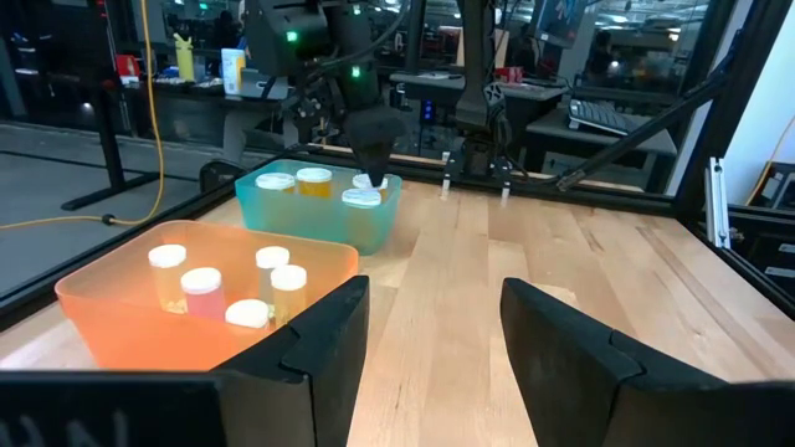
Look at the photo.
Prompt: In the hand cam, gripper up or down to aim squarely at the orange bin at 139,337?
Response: Down

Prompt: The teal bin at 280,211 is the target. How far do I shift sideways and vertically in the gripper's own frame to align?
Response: Left: 154 millimetres; down: 88 millimetres

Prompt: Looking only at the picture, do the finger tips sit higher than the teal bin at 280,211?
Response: No

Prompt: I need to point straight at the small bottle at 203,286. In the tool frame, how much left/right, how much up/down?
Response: Left: 154 millimetres; down: 84 millimetres

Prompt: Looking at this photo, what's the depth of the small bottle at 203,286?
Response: About 291 millimetres

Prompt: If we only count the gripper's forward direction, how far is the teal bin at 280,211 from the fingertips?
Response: About 354 millimetres

